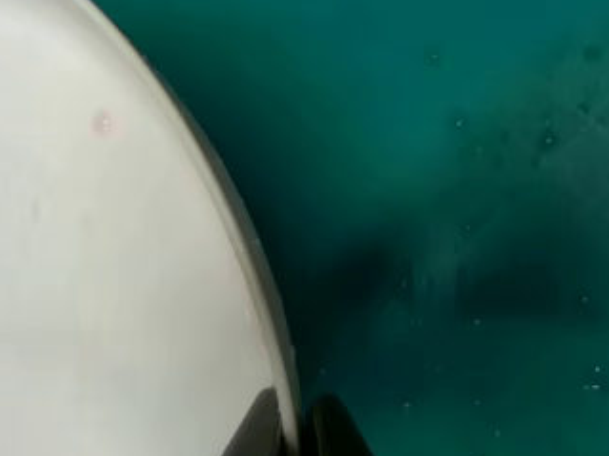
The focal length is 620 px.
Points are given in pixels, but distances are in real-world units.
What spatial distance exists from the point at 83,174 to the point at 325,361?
0.072 metres

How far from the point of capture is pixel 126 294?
0.373 ft

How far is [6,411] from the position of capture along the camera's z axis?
0.127 metres

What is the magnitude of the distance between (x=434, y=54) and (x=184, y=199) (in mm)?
73

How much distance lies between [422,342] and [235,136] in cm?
6.8

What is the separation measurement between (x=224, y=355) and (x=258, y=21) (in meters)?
0.089

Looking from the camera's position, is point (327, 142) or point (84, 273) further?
point (327, 142)

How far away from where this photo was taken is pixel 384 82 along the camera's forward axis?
0.482 feet

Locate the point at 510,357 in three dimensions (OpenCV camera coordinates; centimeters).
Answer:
(4.5, 2.8, 13.8)

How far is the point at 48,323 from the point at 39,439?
0.93 inches

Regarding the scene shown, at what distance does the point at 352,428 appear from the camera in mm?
80

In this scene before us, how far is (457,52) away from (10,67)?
0.096 metres

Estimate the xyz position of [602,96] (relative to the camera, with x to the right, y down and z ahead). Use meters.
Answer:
(0.064, -0.029, 0.133)

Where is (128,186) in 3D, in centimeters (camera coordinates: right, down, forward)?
(-3.1, -0.8, 11.0)

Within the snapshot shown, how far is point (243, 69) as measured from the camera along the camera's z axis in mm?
157

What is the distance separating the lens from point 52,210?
0.118 meters

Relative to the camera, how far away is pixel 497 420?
139mm

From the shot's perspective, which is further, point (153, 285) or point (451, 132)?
point (451, 132)

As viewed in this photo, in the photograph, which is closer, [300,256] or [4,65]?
[4,65]

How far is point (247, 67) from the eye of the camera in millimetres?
157

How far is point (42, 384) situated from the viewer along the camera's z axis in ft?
0.403
